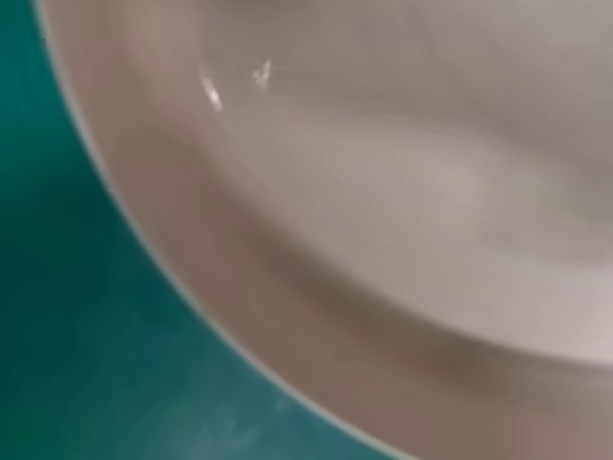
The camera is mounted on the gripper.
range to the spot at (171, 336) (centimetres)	13.7
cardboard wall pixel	not in view
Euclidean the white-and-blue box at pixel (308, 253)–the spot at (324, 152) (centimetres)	white-and-blue box not visible
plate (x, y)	(513, 168)
